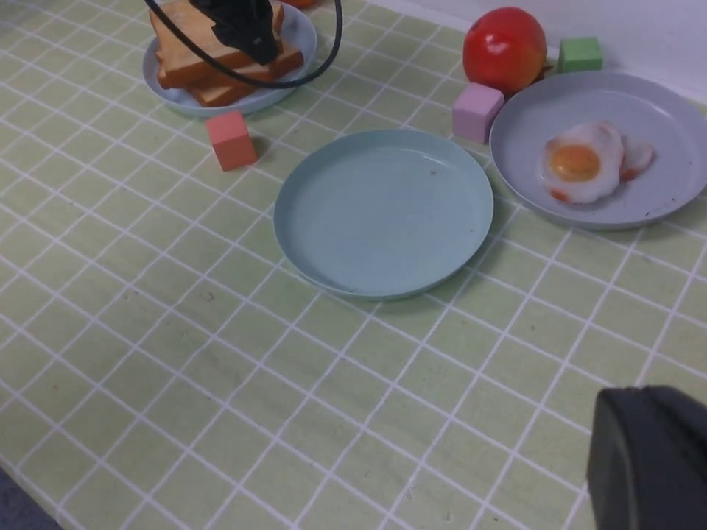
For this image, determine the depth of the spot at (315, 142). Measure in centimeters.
65.2 cm.

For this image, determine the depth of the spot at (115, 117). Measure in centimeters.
71.3 cm.

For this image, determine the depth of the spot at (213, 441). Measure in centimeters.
47.6 cm.

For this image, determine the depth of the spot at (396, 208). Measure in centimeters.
58.1 cm.

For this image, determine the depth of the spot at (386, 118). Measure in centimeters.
66.2 cm.

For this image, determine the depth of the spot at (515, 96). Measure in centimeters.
62.0 cm.

